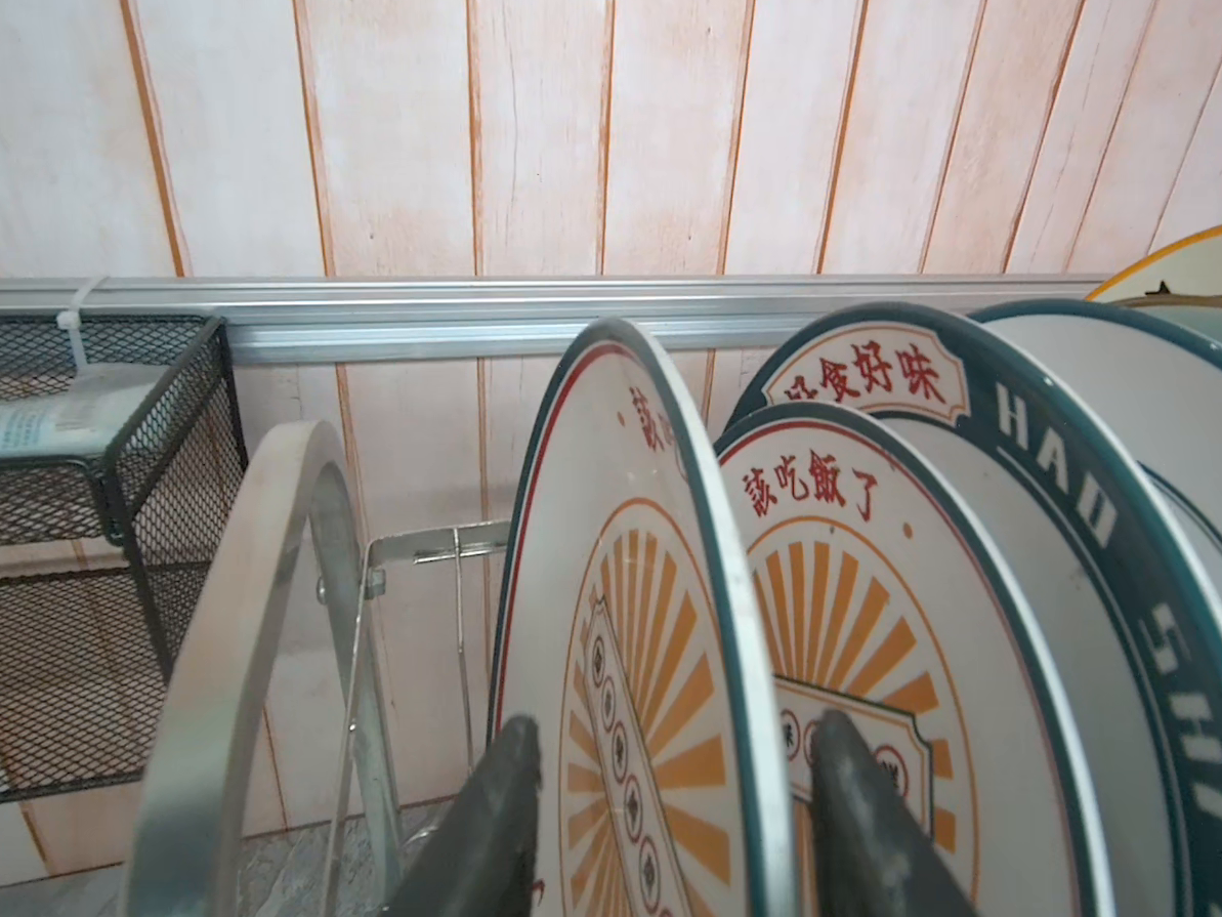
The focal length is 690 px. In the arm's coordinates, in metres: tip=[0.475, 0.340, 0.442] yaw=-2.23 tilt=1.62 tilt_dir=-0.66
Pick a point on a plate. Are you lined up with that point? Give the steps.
Plate: pixel (629, 628)
Where the gripper would land if it went straight down: (685, 753)
Error right in the image ≈ -0.011 m
Error up in the image ≈ 0.044 m
Image right, in the arm's axes = (cos(yaw), sin(yaw)) = (cos(-2.23), sin(-2.23)) = (-0.612, -0.790)
Image up, in the arm's axes = (-sin(yaw), cos(yaw)) = (0.790, -0.612)
Move = error right * image right + error up * image up = -0.011 * (-0.612, -0.790) + 0.044 * (0.790, -0.612) = (0.041, -0.018) m
Goal = tip + move = (0.475, 0.340) + (0.041, -0.018) = (0.516, 0.322) m
Length of the move = sqrt(0.041^2 + (-0.018)^2) = 0.045 m
Lined up (within 0.02 m)? 0.045 >= 0.02, so no
